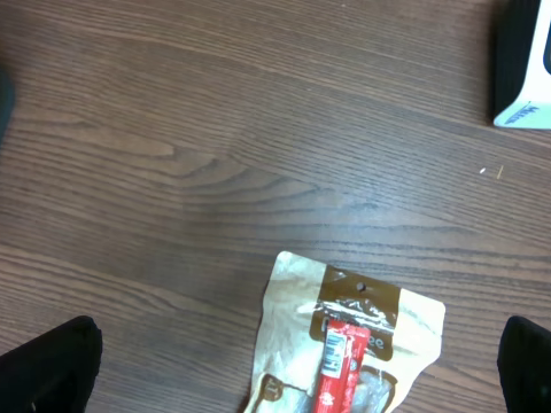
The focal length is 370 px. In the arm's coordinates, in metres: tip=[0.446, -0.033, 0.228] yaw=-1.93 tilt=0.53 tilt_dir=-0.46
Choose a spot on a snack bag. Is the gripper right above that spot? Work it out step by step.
Snack bag: pixel (319, 294)
Where the gripper would land: (278, 264)
Error right in the picture ≈ 0.035 m
Error up in the picture ≈ -0.024 m
Picture right, in the arm's axes = (cos(yaw), sin(yaw)) = (cos(-1.93), sin(-1.93)) = (-0.352, -0.936)
Picture up, in the arm's axes = (-sin(yaw), cos(yaw)) = (0.936, -0.352)
Move = error right × picture right + error up × picture up = 0.035 × (-0.352, -0.936) + (-0.024) × (0.936, -0.352) = (-0.035, -0.024) m
New position = tip + move = (0.446, -0.033) + (-0.035, -0.024) = (0.411, -0.057) m
Length of the move = √((-0.035)² + (-0.024)²) = 0.042 m
Lined up (within 0.02 m)? 0.042 ≥ 0.02, so no
